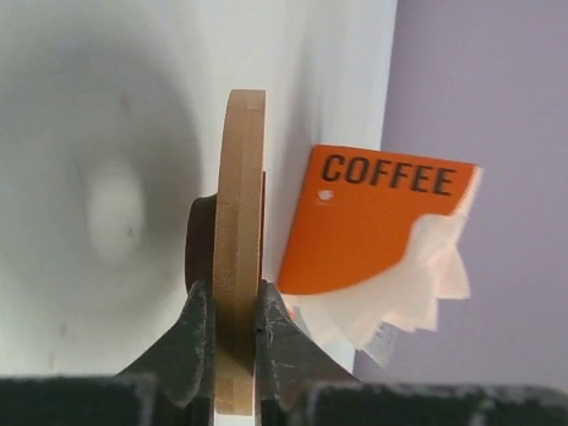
### What depth would a depth sensor at the camera report for the spot at (467,267)?
30.4 inches

### Say which is more distant from the camera: the spot at (6,127) or the spot at (365,271).
the spot at (365,271)

### What's the depth to the spot at (562,158)?
27.7 inches

### Let me know the depth of the spot at (170,131).
8.0 inches

### Tell me the distance between the camera and the spot at (549,192).
28.2 inches

